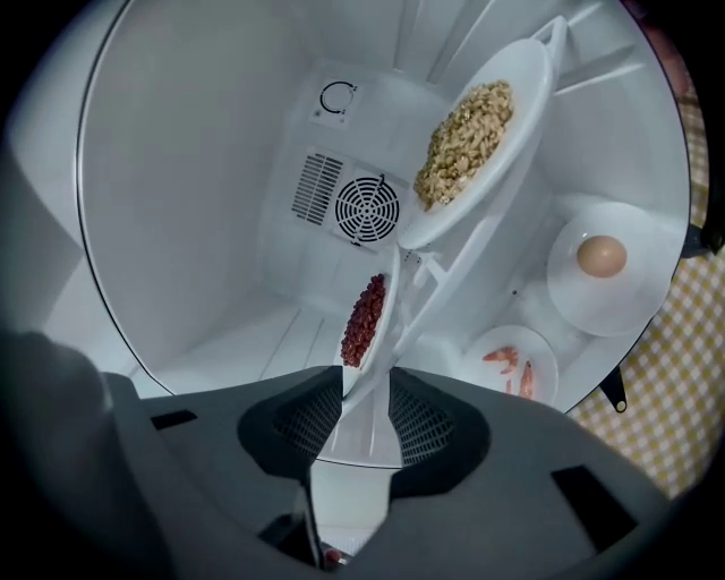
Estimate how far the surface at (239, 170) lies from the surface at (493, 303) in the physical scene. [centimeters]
It comes to 38.6 centimeters.
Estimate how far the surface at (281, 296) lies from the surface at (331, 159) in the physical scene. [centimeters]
It comes to 21.2 centimeters.
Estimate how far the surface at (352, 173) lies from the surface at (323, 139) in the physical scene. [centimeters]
It comes to 5.9 centimeters.
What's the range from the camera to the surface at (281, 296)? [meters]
0.260 meters or so.
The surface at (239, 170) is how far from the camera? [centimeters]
The camera is 13.5 centimeters from the surface at (239, 170).
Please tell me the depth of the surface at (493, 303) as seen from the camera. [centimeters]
24.1 centimeters or so.
